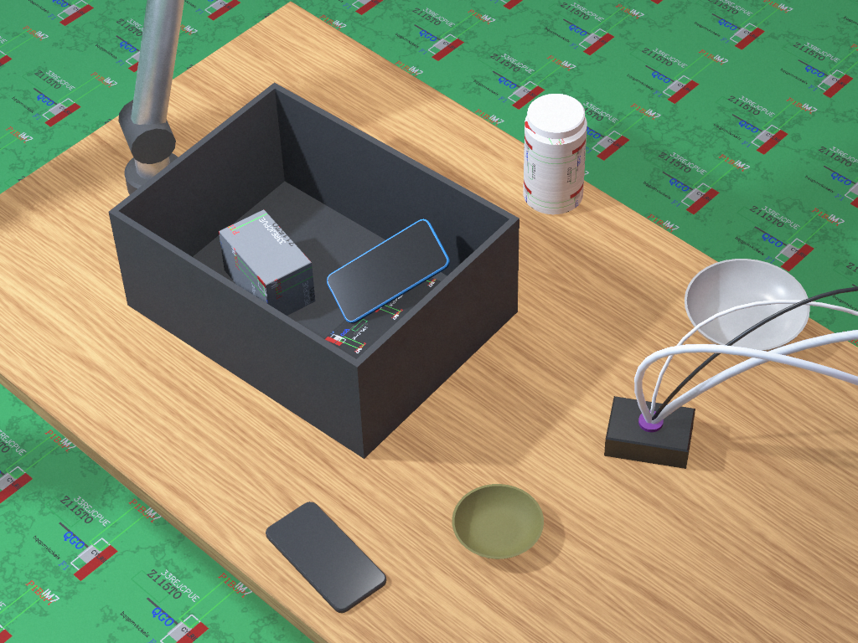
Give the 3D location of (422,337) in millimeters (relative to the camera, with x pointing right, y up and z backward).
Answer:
(-7, -19, -2281)

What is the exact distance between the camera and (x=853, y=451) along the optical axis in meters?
2.30

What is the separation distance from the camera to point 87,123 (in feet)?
12.33

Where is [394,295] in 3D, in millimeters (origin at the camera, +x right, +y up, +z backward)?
(-43, 31, -2382)

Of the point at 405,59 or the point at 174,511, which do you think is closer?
the point at 174,511

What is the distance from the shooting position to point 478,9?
12.994ft

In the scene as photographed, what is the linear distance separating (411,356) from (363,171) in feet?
1.03

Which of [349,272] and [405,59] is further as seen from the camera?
[405,59]

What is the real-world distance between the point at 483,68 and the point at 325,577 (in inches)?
72.58

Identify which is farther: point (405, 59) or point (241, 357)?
point (405, 59)

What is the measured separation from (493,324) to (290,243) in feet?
0.91

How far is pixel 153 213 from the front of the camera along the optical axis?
242.0cm

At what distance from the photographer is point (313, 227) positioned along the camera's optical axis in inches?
101.04

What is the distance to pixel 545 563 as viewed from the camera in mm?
2207

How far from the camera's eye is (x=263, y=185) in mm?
2589

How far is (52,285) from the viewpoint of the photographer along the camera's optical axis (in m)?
2.51

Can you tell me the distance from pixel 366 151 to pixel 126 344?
0.39 meters

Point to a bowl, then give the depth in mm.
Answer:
(498, 521), 2243 mm
